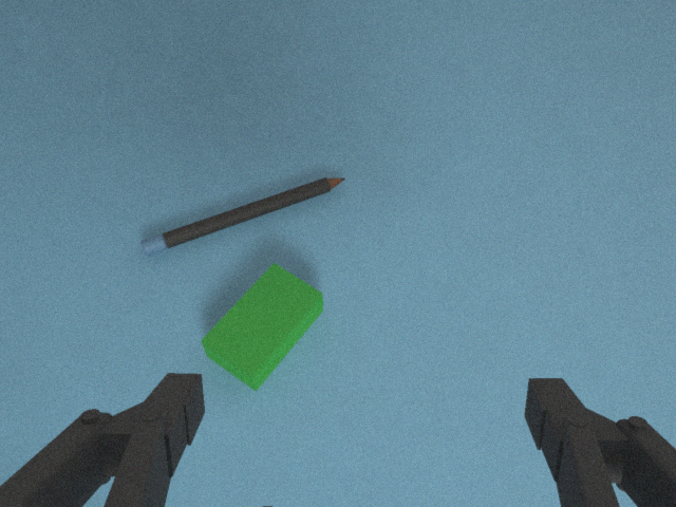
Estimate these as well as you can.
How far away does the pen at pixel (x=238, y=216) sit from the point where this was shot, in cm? 37.5 centimetres.
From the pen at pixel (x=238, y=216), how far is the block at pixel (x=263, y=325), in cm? 8.4 centimetres.
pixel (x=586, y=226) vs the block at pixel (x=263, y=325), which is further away Pixel (x=586, y=226).
